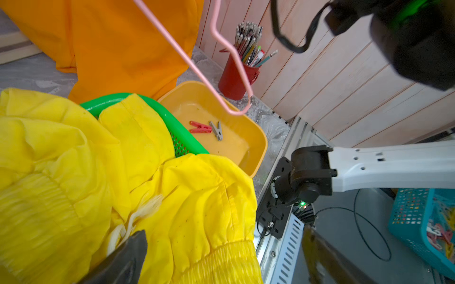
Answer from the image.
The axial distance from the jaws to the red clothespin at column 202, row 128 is 30.3 cm.
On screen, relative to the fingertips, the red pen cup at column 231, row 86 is higher.
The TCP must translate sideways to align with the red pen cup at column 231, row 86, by 2.3 cm right.
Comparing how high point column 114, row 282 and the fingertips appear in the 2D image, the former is lower.
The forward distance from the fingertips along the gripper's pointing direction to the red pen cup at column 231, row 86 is 43.2 cm.
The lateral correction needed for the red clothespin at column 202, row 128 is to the left.
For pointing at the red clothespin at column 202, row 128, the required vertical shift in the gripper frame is down.
